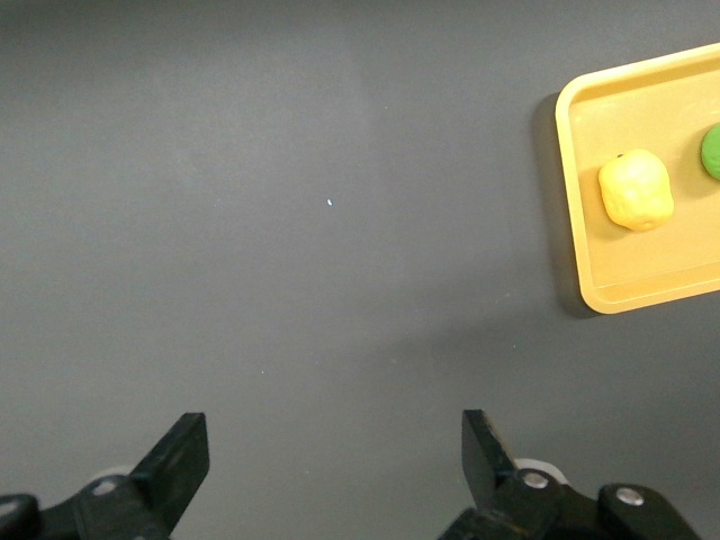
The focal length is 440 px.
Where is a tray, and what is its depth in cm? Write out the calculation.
Position in the image: (656, 106)
Endpoints: (635, 64), (669, 300)
Apparent size = sqrt((669 - 635)**2 + (300 - 64)**2) = 238 px
Actual size ~ 26.4 cm
Distance = focal length * actual size / apparent size = 440 * 26.4 / 238 = 48.8 cm
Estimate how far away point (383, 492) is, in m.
0.567
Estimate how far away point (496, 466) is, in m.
0.115
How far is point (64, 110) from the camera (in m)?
0.475
